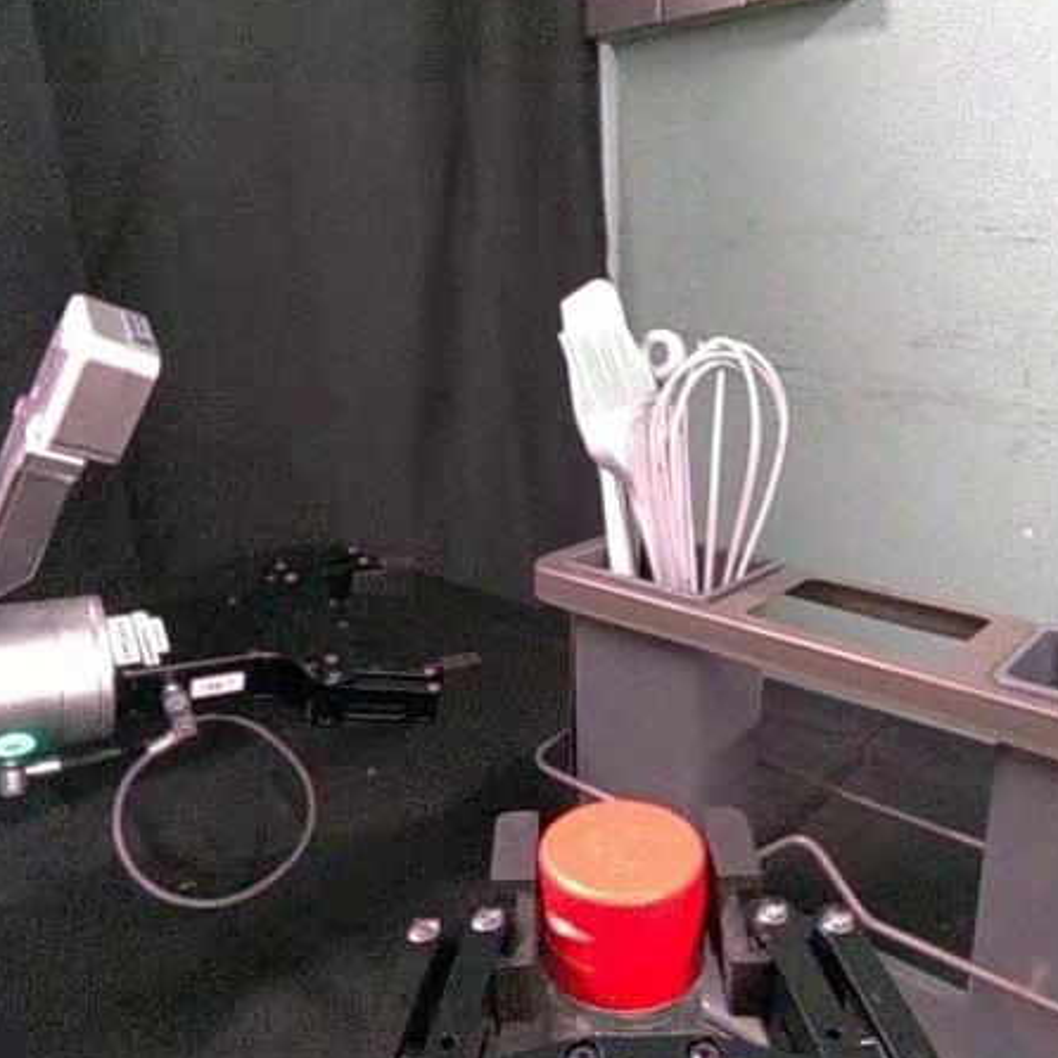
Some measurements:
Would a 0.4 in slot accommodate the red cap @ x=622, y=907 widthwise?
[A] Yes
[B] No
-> B
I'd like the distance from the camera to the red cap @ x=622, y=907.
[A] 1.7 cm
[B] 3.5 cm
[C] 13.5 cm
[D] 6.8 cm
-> C
